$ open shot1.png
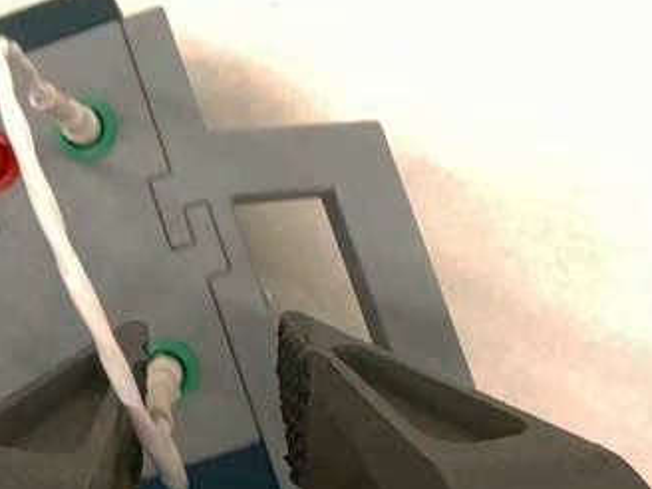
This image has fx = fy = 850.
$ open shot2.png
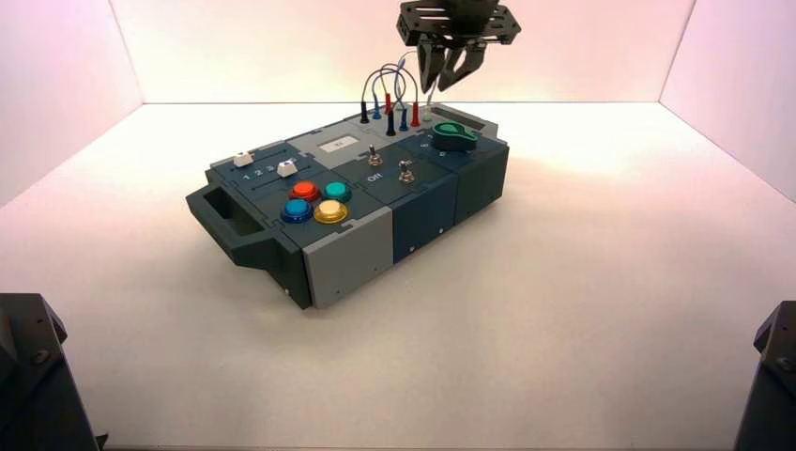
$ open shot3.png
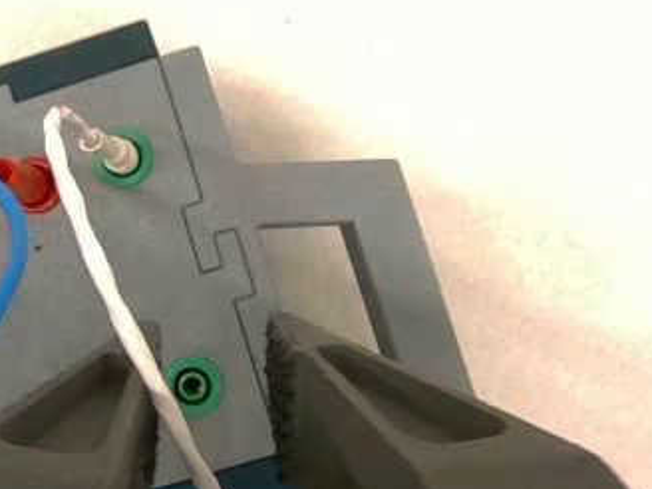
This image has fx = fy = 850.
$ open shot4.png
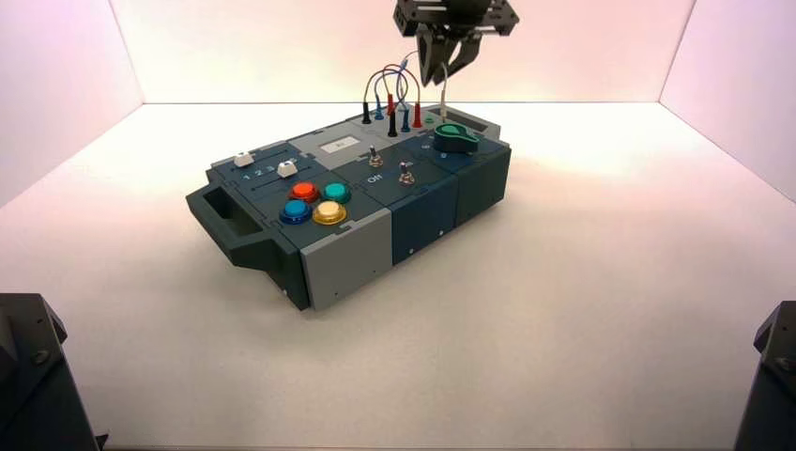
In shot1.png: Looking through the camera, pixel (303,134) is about 193 mm away.
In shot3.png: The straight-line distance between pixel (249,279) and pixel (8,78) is 79 mm.
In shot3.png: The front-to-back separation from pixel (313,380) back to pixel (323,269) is 178 mm.
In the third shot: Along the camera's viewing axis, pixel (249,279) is 207 mm out.
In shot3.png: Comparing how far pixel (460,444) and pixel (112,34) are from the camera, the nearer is pixel (460,444).
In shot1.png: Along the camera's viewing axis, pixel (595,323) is 288 mm out.
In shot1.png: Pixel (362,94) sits 281 mm from the camera.
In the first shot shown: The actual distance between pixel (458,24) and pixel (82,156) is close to 147 mm.
